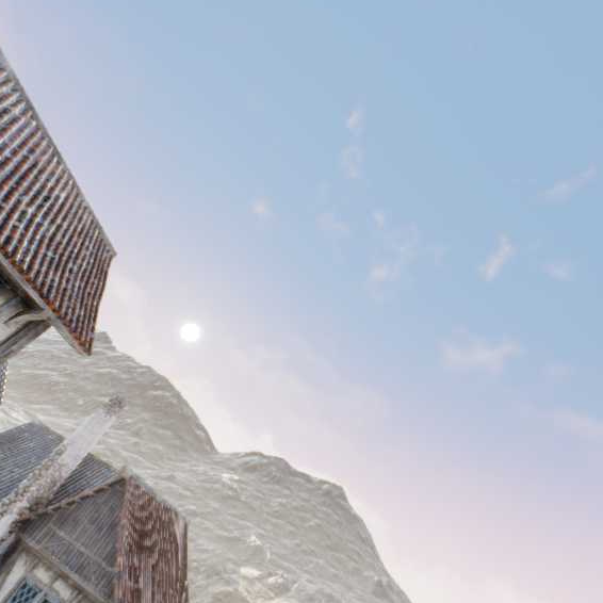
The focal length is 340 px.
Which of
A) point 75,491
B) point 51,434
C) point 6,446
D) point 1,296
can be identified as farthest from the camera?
point 51,434

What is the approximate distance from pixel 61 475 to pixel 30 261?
31.0 ft

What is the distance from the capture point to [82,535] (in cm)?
1042

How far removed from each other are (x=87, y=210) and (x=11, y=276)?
3741mm

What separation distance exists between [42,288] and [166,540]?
12578mm

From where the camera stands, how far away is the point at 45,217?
23.0 ft

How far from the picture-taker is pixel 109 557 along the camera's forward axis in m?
10.0

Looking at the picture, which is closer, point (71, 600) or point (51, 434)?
point (71, 600)

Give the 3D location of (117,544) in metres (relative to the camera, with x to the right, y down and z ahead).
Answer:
(-5.65, 7.48, 10.07)

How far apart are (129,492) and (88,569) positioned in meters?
2.15

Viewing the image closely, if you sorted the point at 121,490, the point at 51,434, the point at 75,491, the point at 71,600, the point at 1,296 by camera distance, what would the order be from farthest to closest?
the point at 51,434
the point at 75,491
the point at 121,490
the point at 71,600
the point at 1,296

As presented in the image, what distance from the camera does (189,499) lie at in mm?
66881

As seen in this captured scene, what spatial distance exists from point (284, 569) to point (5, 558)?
209 feet

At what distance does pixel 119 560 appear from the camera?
9760 millimetres

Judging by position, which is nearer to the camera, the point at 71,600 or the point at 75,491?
the point at 71,600

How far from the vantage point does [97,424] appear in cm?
1276

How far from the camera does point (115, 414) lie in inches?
525

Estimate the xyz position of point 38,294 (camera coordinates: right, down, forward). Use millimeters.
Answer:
(-4806, -110, 6179)

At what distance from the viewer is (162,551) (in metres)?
13.0

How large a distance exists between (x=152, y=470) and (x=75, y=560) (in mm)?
75635

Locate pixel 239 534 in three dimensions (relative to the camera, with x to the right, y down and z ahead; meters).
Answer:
(-11.97, 44.39, 62.81)

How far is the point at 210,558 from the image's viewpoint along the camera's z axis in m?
48.6

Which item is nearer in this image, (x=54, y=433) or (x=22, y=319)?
(x=22, y=319)
